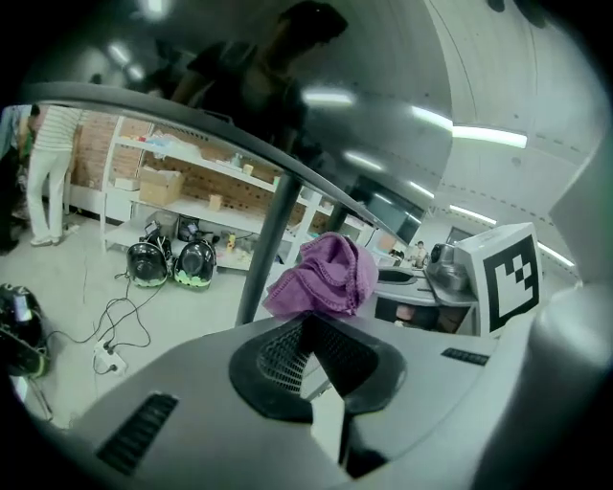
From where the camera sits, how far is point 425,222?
417.7 centimetres

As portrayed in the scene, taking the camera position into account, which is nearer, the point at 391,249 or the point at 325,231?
the point at 325,231

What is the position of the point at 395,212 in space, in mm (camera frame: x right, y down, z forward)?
(255, -84, 390)

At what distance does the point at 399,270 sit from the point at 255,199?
1967mm

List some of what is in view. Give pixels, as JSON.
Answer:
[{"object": "cloth", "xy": [326, 273]}]

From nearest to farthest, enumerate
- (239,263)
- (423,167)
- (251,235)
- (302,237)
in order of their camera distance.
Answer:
(423,167) < (239,263) < (302,237) < (251,235)

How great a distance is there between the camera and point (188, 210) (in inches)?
38.70

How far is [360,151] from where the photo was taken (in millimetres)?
200

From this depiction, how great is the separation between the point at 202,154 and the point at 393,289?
6.797 feet

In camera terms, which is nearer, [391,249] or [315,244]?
[315,244]

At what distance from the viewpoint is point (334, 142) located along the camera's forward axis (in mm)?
167

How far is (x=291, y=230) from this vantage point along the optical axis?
1.732 m

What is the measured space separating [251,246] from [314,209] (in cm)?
91.7

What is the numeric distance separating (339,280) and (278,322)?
0.169 ft

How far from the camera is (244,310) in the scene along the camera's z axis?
0.338 m

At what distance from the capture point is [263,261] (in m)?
0.308

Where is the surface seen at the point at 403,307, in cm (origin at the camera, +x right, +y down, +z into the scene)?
(7.0, 4.9, 9.0)

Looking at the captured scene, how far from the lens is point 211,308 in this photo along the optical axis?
0.950 m
